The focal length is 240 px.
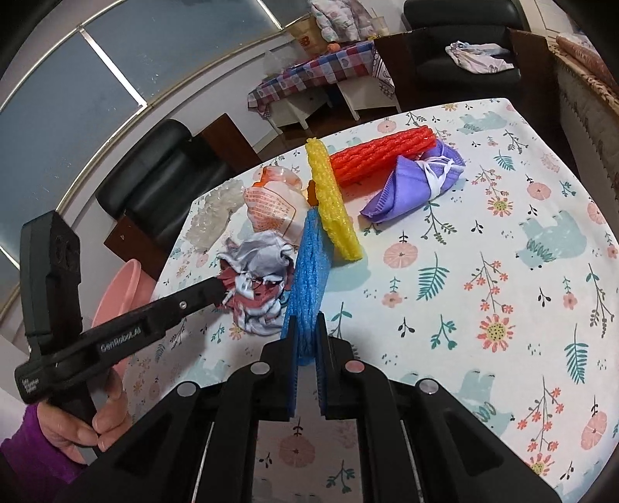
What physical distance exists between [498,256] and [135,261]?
0.452 metres

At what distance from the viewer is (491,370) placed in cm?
8.1

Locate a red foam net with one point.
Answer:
(383, 155)

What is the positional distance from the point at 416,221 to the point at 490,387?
4.71 inches

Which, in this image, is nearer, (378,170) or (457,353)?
(457,353)

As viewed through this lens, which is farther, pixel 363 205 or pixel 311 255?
pixel 363 205

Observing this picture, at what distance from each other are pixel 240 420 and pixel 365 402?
3.7 cm

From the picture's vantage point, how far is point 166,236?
3.304 feet

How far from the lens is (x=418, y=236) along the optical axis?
148mm

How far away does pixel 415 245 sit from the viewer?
14.6 cm

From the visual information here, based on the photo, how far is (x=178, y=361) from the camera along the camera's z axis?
19.3 cm

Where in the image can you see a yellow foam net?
(333, 201)

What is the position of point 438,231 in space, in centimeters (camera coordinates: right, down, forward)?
(8.8, -2.0, 14.2)

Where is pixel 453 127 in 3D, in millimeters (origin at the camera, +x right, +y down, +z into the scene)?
(156, -144, 189)

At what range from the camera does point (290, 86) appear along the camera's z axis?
1.405 meters

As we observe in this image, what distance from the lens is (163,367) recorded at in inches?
7.81

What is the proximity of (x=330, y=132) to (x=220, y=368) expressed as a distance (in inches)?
67.42

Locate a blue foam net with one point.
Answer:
[310, 271]

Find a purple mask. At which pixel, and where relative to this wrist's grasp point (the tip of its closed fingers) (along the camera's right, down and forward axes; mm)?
[410,182], offset (70, -92, 19)

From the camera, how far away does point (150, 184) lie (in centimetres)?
123.5
